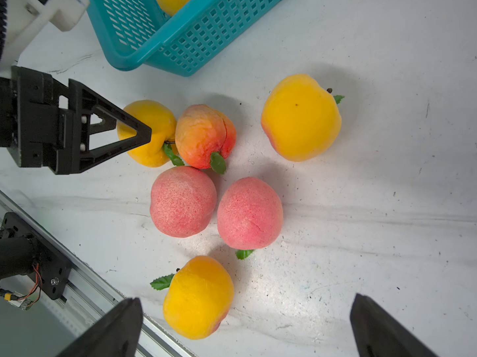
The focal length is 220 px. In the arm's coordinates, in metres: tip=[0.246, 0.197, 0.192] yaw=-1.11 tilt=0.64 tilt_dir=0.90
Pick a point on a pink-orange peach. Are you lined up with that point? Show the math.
Pink-orange peach: pixel (183, 195)
Spot straight below the gripper: (291, 247)
Error right in the image ≈ -0.104 m
Error up in the image ≈ 0.055 m
Image right, in the arm's axes = (cos(yaw), sin(yaw)) = (cos(-1.11), sin(-1.11)) = (0.445, -0.896)
Image up, in the arm's axes = (-sin(yaw), cos(yaw)) = (0.896, 0.445)
Move = error right · image right + error up · image up = -0.104 · (0.445, -0.896) + 0.055 · (0.896, 0.445) = (0.003, 0.118) m
Goal = tip + move = (0.246, 0.197) + (0.003, 0.118) = (0.249, 0.315) m
Distance to move = √(0.003² + 0.118²) = 0.118 m
Lined up (within 0.02 m)? 0.118 ≥ 0.02, so no
